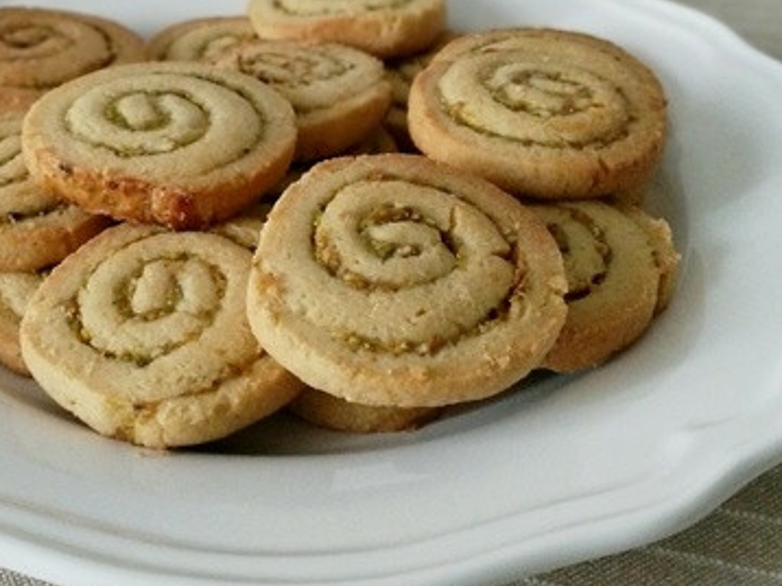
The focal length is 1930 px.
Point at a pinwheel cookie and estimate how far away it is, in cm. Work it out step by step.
Position in the image: (405, 283)
Edge pixels: (254, 263), (564, 305)
Size in pixels = √((564 − 254)² + (305 − 263)²) = 313 px
Actual size ≈ 6.0 cm
Distance from the camera = focal length × actual size / size in pixels = 1930 × 6.0 / 313 = 37.0 cm
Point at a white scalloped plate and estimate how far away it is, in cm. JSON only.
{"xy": [282, 479], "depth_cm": 34.7}
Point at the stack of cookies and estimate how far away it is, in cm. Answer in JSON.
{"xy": [291, 202], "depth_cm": 38.5}
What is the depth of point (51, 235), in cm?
40.0
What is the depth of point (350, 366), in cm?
35.4
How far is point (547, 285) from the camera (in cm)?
36.9
